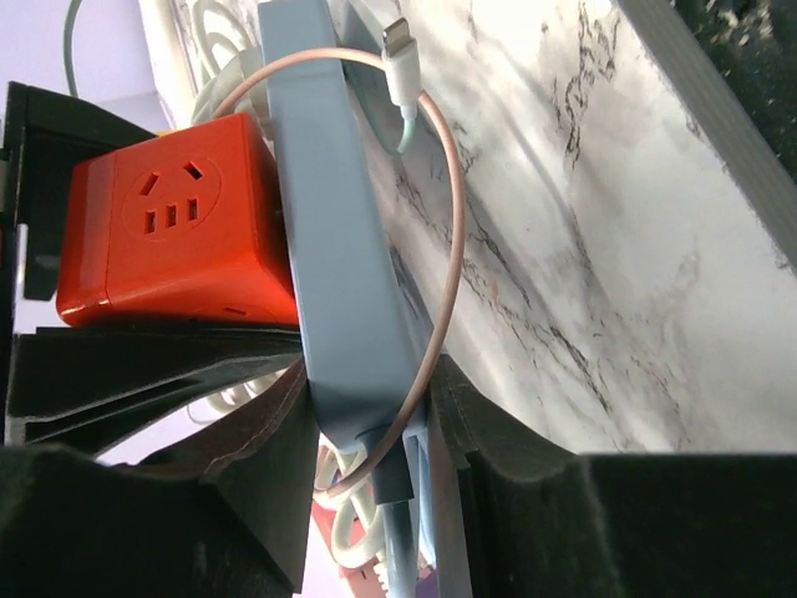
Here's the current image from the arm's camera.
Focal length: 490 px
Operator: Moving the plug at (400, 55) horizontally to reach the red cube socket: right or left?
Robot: left
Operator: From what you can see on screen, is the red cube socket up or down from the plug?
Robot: down
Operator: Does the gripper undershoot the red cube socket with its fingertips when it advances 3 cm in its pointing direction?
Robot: no
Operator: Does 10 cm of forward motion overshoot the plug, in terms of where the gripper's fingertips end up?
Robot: yes
